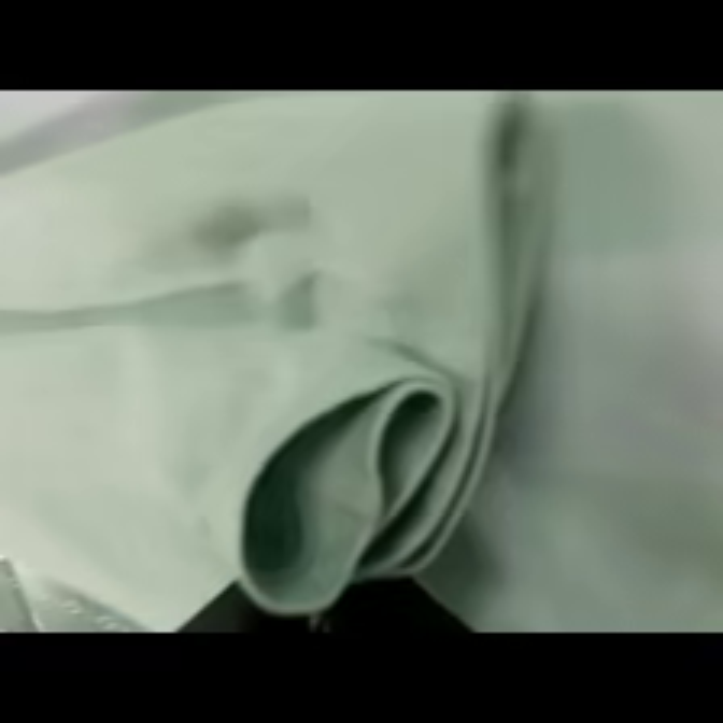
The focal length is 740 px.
Query: How far back from the lens is the surface at column 721, row 411, in cm? Return JSON.
Result: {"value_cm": 13.1}
Query: How far from the camera would you say the surface at column 718, row 327 is, in cm? Return JSON.
Result: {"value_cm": 12.6}
Query: From this vantage point, how far off is the surface at column 721, row 447, in cm? Return JSON.
Result: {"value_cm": 13.4}
